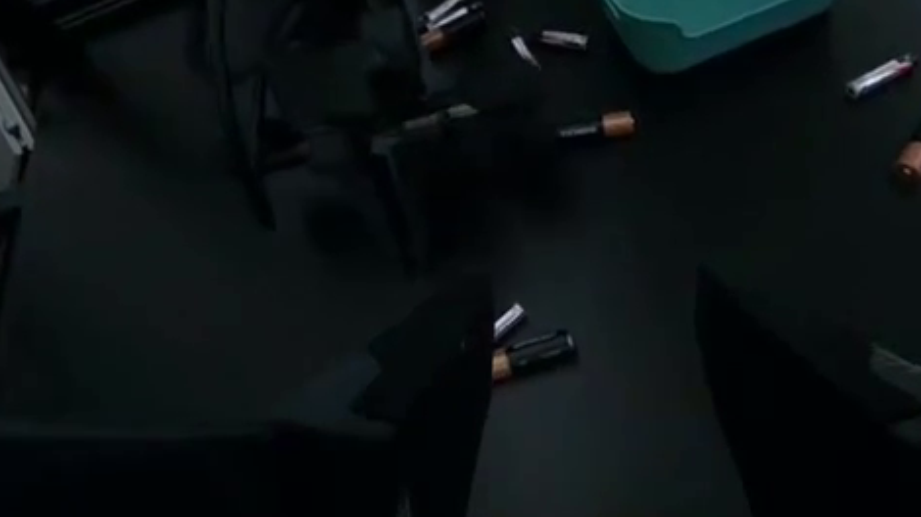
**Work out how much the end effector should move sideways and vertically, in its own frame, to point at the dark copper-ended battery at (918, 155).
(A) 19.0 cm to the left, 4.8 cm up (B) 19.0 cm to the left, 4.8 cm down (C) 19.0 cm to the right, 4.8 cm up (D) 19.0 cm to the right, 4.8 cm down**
D

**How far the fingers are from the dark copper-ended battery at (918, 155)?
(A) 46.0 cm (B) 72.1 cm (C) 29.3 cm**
C

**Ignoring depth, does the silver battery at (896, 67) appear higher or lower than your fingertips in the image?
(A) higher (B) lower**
A

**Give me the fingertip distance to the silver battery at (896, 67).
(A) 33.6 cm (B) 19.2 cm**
A

